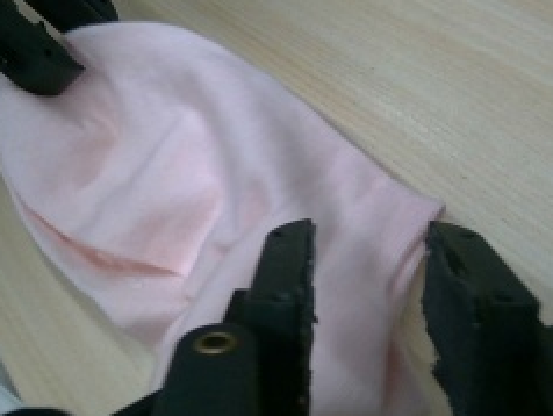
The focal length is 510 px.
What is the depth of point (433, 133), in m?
0.165
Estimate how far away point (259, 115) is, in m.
0.166
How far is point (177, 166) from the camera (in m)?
0.168
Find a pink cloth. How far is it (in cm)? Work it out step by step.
Position in the image: (161, 163)
Edge pixels: (124, 328), (333, 127)
Apparent size = √((333 - 124)² + (328 - 127)²) = 290 px
Physical size ≈ 9.4 cm
Distance from the camera = focal length × physical size / apparent size = 510 × 9.4 / 290 = 16.5 cm
